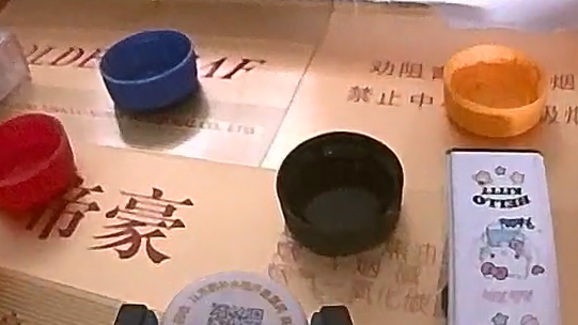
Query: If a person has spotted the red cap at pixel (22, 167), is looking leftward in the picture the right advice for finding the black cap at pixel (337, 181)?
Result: no
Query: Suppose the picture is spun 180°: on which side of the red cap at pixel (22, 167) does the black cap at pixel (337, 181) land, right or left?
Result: left
